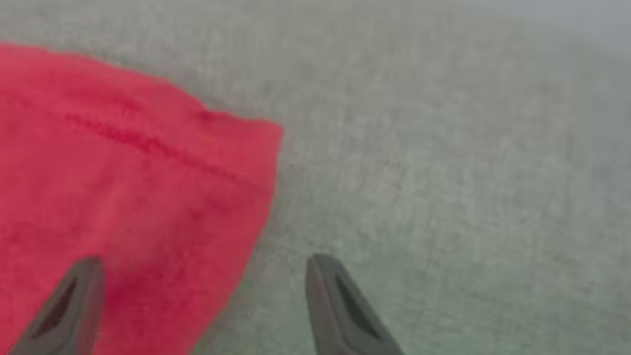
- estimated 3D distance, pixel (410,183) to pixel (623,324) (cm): 6.6
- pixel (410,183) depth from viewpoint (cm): 15.4
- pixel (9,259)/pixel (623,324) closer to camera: pixel (9,259)
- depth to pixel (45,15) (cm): 14.8
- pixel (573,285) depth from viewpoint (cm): 15.3
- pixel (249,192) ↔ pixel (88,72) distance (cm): 5.9
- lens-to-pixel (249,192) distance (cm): 13.7
